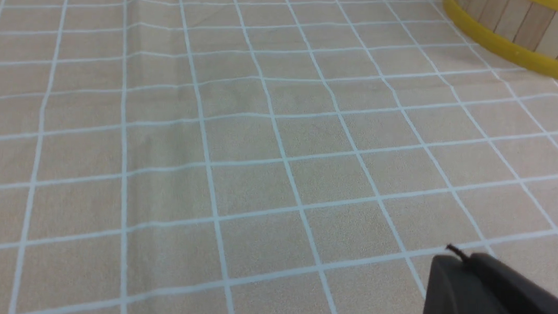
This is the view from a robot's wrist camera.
1. 47 centimetres — is the spot at x=295, y=209 closer than that to the camera? (Y/N)
Y
2. How far is the spot at x=12, y=146 located from the spot at x=424, y=212? Roughly is fine. Say it as you would aloud.
Twenty-four centimetres
3. How far away from the viewer does the spot at x=423, y=152 sit? Roughly is fine. Say it as you would aloud.
Thirty-one centimetres
4. i need the depth for the spot at x=424, y=212
Roughly is fine. Say it as you would aloud.
Twenty-seven centimetres
5. Using depth, how far is the spot at x=295, y=209 from the spot at x=134, y=210? Roughly is fine. Say it as you would aloud.
Nine centimetres
6. camera to the spot at x=120, y=260 distance pls
Roughly is fine. Say it as you would aloud.
Twenty-three centimetres
